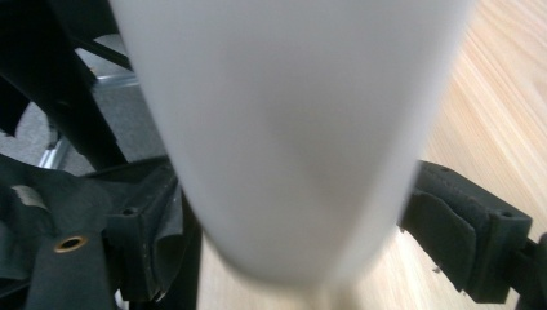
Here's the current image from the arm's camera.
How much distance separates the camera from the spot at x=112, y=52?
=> The depth is 1108 mm.
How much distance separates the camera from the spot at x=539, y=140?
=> The depth is 177 mm.
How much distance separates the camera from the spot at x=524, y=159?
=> The depth is 171 mm.
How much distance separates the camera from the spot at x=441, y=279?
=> The depth is 139 mm.
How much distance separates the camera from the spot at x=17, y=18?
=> The depth is 259 mm.
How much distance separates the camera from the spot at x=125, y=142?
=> The depth is 996 mm.
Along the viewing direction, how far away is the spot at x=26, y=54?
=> Somewhere near 285 mm.
